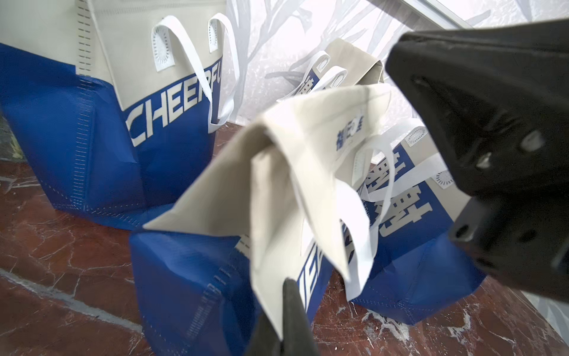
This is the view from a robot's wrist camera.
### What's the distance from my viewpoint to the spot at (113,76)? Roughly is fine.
around 5 inches

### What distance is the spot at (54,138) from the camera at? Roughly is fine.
around 7 inches

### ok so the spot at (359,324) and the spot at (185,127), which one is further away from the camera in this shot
the spot at (359,324)

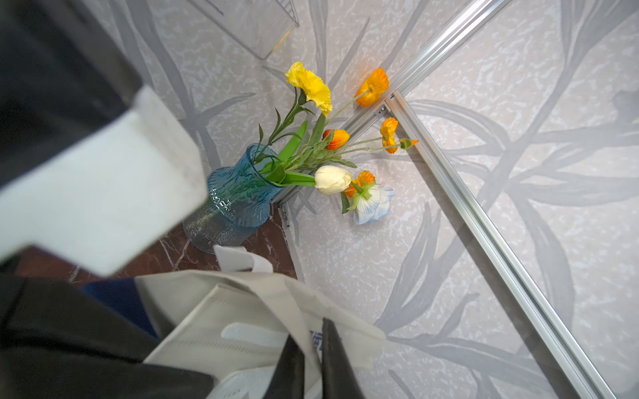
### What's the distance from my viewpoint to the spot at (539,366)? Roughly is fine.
around 12 inches

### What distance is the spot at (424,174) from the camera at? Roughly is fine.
around 17 inches

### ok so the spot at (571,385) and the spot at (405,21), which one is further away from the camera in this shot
the spot at (405,21)

